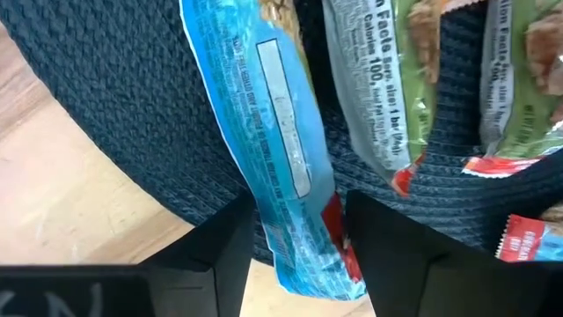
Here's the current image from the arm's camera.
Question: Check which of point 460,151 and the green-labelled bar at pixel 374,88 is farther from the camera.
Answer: point 460,151

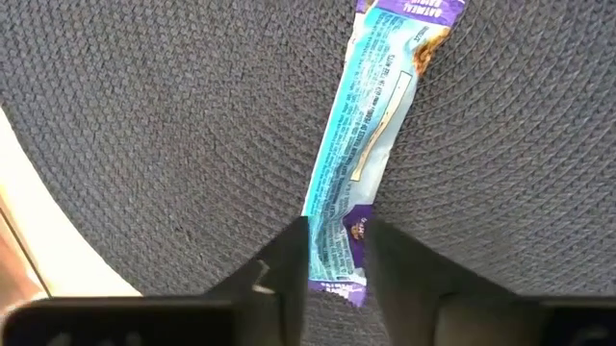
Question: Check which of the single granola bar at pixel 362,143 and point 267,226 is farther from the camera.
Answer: point 267,226

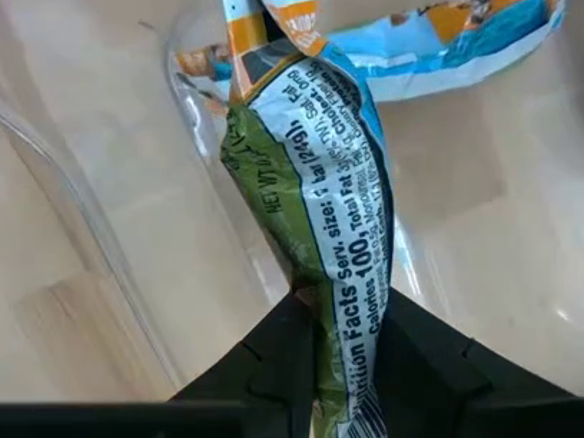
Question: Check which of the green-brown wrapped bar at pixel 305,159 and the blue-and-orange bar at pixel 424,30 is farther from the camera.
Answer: the blue-and-orange bar

